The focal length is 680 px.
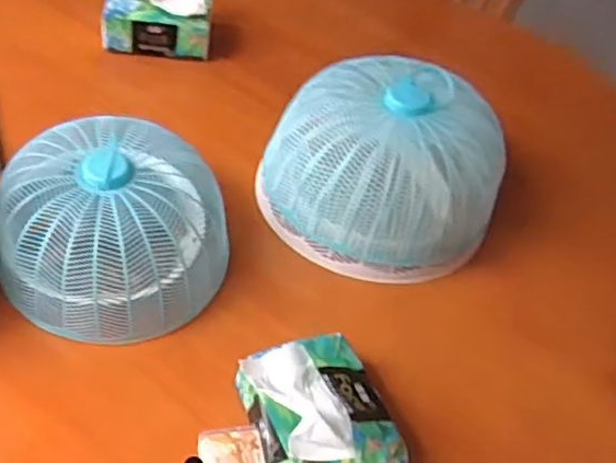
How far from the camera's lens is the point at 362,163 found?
671 mm

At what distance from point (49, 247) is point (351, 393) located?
28.3 cm

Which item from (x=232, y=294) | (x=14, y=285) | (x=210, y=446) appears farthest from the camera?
(x=232, y=294)

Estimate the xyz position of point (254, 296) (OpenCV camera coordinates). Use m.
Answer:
(-0.055, 0.066, 0.701)

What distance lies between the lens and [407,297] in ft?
2.413

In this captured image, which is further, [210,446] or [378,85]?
[378,85]

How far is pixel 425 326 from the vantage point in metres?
0.714

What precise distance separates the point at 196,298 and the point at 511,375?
1.008 ft

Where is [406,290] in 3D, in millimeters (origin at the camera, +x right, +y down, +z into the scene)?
(99, 64, 741)

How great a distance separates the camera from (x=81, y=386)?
57.1 cm

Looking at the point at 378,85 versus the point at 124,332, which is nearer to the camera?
the point at 124,332

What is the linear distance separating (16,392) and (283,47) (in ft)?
1.960

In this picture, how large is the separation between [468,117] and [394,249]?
0.459ft

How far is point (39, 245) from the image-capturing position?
56.7 cm

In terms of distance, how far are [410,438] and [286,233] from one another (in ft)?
0.778

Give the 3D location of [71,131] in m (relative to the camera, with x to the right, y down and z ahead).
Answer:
(-0.230, -0.098, 0.656)

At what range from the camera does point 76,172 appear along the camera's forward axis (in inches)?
24.33

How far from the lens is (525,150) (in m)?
0.842

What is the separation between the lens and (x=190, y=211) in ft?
2.104

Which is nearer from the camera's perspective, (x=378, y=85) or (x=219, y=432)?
(x=219, y=432)

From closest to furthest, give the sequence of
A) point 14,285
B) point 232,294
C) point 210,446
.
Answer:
point 210,446 < point 14,285 < point 232,294

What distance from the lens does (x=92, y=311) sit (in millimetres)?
581

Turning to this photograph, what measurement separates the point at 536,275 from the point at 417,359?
5.67 inches
